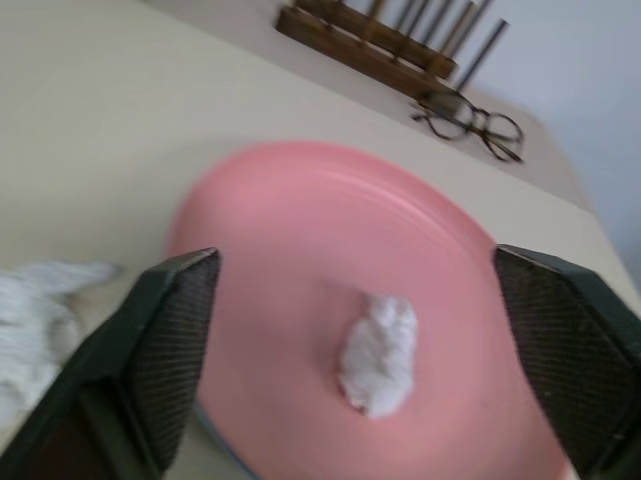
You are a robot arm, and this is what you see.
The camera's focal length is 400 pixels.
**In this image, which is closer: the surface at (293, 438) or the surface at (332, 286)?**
The surface at (293, 438) is nearer.

